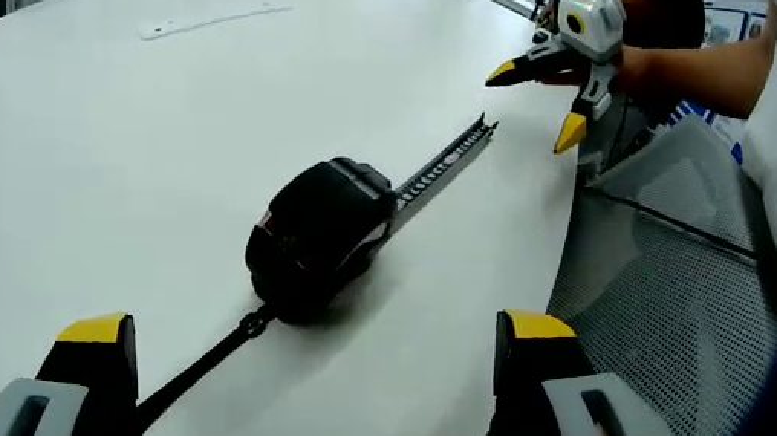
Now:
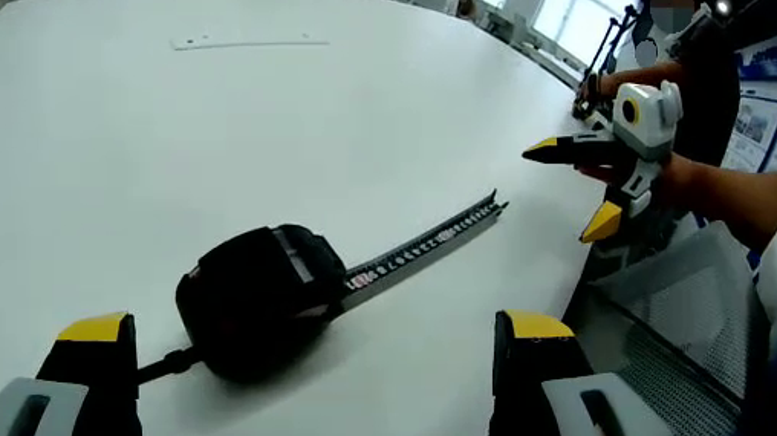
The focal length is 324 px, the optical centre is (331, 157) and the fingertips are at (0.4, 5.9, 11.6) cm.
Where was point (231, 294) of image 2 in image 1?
[302, 232]
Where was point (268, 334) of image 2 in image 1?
[339, 265]
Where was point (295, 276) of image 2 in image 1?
[364, 195]
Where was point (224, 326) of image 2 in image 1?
[300, 267]
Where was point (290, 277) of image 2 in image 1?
[360, 198]
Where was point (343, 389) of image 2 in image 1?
[405, 312]
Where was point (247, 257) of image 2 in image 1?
[316, 189]
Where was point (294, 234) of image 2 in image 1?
[346, 164]
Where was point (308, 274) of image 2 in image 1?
[374, 192]
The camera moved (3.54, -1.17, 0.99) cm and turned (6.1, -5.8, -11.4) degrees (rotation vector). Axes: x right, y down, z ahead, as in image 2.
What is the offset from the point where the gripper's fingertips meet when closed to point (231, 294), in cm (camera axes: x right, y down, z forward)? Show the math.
Same point in image 1: (302, 232)
Lens distortion: too large to triangulate
Estimated depth ≈ 12.2 cm
Right of the camera ≈ -4.2 cm
Down from the camera ≈ 5.7 cm
Offset = (right, down, depth) − fingertips = (-4.2, 5.7, 12.2) − (0.4, 5.9, 11.6) = (-4.6, -0.2, 0.6) cm
Between the fingers? maybe
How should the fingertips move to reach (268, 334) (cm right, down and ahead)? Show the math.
Same point in image 1: (339, 265)
Lens distortion: too large to triangulate
Estimated depth ≈ 13.0 cm
Right of the camera ≈ -2.9 cm
Down from the camera ≈ 8.0 cm
Offset = (right, down, depth) − fingertips = (-2.9, 8.0, 13.0) − (0.4, 5.9, 11.6) = (-3.3, 2.1, 1.4) cm
Between the fingers? no
